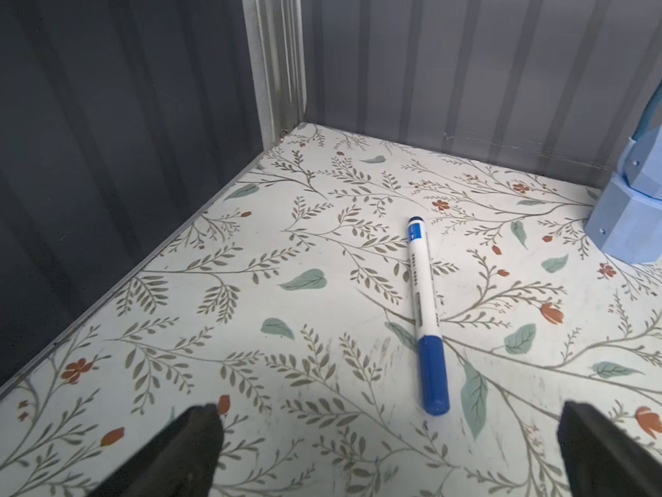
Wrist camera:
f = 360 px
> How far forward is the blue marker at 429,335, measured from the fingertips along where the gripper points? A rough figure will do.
10 cm.
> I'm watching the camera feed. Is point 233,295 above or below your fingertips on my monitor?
Above.
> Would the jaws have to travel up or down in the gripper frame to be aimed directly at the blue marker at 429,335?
Down.
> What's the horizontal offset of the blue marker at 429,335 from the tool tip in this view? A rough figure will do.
3 cm right.
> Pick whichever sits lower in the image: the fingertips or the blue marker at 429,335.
The fingertips.
